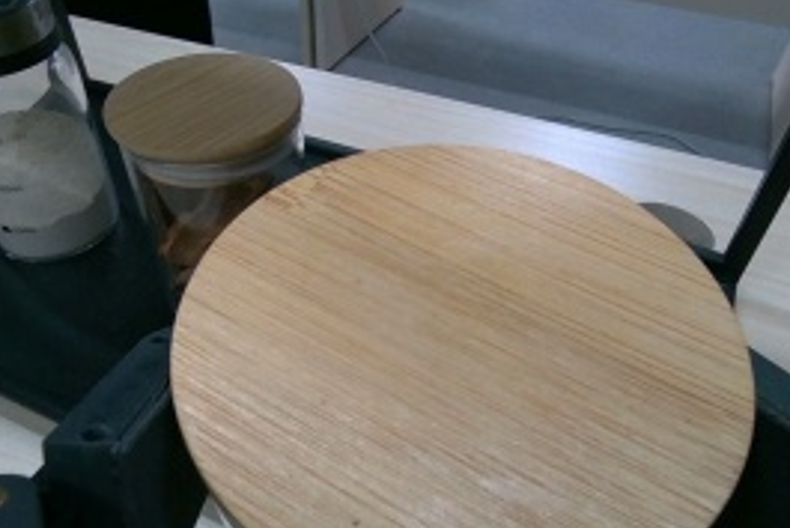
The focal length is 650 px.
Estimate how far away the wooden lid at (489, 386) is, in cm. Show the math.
Real span: about 5.7 cm
Edges: (174, 386), (752, 386)
Span in the image = 752 - 174 = 578 px
Depth = focal length * real span / span in the image = 650 * 5.7 / 578 = 6.4 cm
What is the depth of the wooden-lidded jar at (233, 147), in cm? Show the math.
Real span: about 6.0 cm
Edges: (136, 188), (298, 120)
Span in the image = sqrt((298 - 136)^2 + (188 - 120)^2) = 176 px
Depth = focal length * real span / span in the image = 650 * 6.0 / 176 = 22.2 cm
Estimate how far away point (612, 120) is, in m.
1.69
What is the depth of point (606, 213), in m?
0.08
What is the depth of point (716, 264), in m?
0.29
